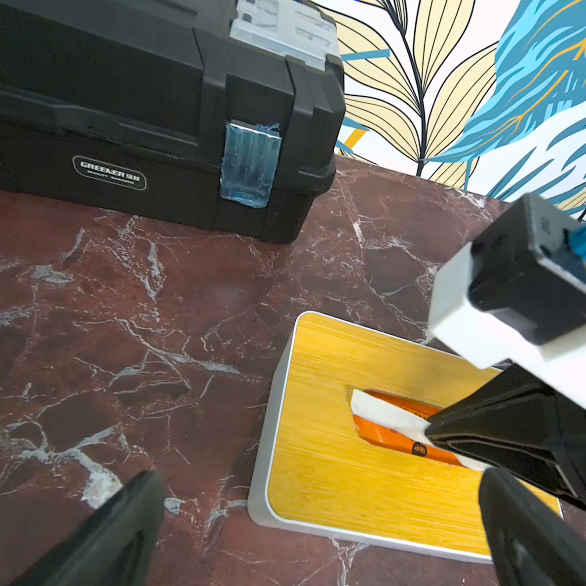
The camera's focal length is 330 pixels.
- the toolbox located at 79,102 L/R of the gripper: Left.
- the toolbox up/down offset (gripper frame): 3.8 in up.
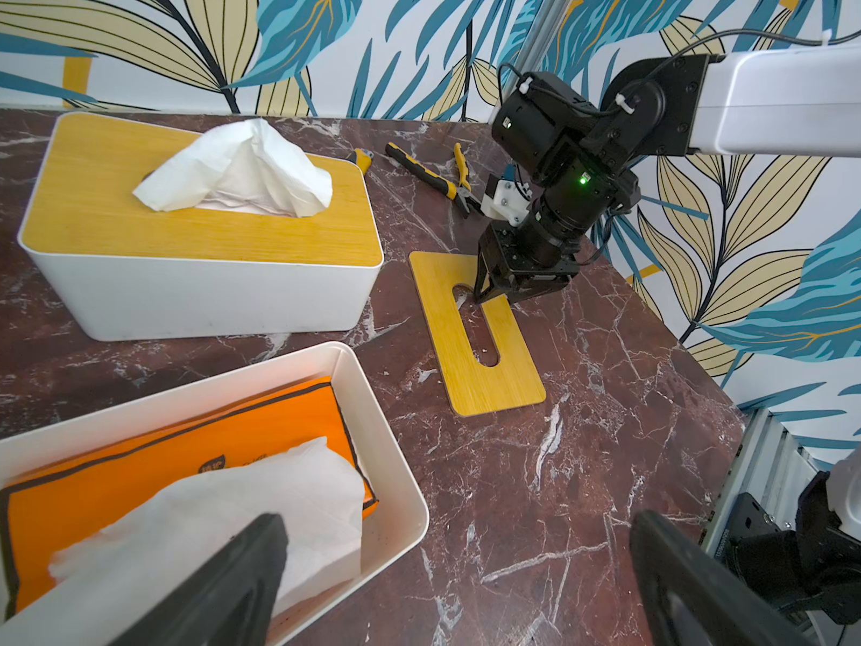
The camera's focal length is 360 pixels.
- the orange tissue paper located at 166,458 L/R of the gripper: Left.
